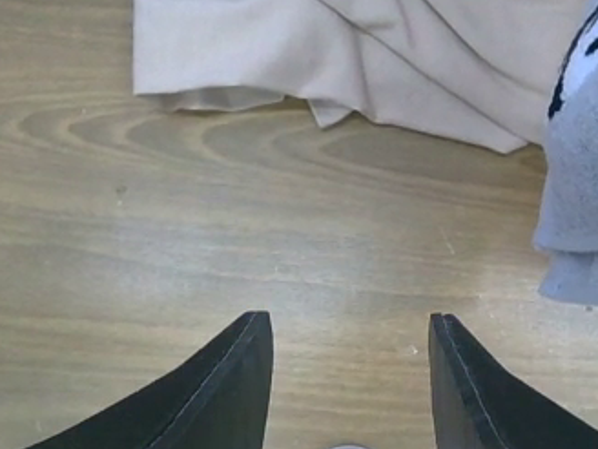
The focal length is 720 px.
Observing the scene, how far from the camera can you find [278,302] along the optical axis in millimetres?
334

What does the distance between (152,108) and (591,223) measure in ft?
0.743

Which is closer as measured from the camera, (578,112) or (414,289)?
(578,112)

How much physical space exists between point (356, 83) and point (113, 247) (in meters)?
0.136

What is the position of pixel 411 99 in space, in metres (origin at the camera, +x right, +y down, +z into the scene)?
(0.053, -0.058, 0.333)

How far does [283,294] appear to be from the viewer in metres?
0.334

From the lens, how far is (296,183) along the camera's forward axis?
341 millimetres

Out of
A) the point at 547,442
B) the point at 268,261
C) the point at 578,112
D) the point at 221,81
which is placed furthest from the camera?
the point at 268,261

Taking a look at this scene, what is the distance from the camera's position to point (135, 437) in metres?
0.086

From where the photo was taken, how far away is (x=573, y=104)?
0.177 metres

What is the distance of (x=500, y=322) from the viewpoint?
32.5 cm

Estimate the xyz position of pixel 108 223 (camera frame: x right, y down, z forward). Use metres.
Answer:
(-0.088, 0.000, 0.345)

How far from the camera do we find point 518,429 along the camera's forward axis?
8.2 cm

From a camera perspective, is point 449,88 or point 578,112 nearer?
point 578,112

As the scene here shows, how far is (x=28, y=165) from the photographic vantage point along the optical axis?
0.351 m

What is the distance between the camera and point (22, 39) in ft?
1.181

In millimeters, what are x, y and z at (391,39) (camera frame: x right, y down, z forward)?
(43, -85, 326)

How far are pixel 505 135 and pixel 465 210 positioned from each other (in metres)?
0.040

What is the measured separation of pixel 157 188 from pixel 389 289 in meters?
0.119

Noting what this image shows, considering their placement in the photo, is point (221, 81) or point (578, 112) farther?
point (221, 81)

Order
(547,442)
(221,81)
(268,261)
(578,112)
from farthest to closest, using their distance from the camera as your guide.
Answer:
1. (268,261)
2. (221,81)
3. (578,112)
4. (547,442)

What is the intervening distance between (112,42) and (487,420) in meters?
0.313

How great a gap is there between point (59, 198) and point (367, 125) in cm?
14.9
